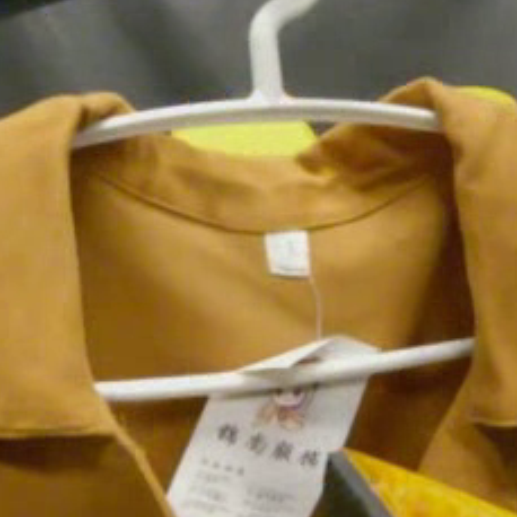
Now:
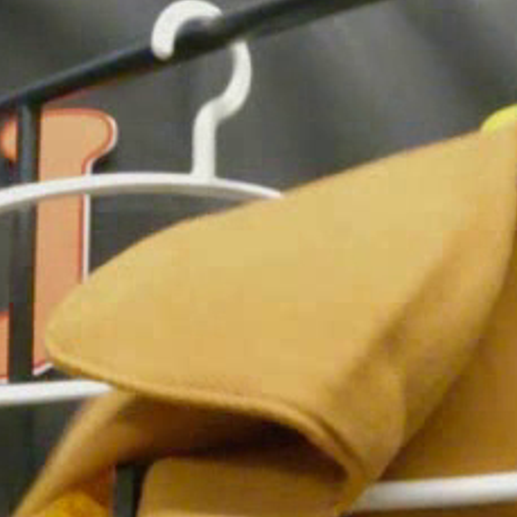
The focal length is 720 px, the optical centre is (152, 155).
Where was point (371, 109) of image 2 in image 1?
hidden
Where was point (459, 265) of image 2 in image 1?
out of view
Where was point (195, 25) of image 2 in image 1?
out of view
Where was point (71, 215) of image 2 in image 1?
out of view
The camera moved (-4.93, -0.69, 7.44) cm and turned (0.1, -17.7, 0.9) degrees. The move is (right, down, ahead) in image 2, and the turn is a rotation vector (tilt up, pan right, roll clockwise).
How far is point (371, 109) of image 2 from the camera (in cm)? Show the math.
Same point in image 1: hidden, so can't triangulate
Depth by eye: about 56.0 cm
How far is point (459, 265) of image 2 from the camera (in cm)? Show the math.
Same point in image 1: out of view, so can't triangulate
Depth by eye: about 12.4 cm
